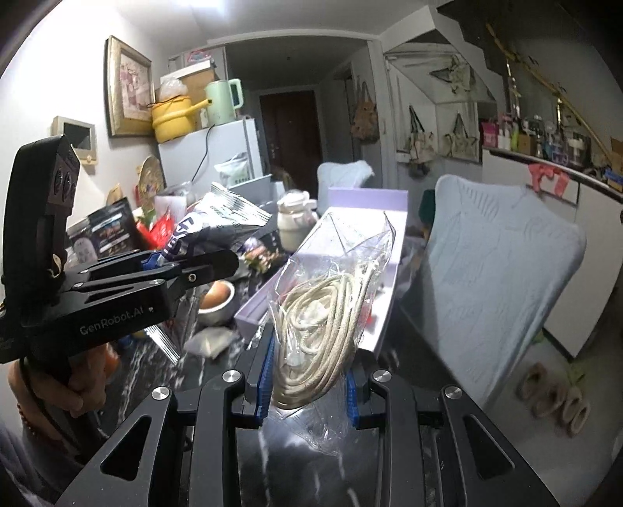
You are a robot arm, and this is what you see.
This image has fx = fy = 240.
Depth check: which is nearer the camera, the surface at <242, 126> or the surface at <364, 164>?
The surface at <364, 164>
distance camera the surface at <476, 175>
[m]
1.607 meters
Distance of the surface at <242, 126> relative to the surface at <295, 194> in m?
0.682 meters
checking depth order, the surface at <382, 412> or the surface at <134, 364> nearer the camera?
The surface at <382, 412>
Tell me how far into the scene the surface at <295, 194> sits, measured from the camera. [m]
0.605 meters
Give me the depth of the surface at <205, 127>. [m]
1.009 meters
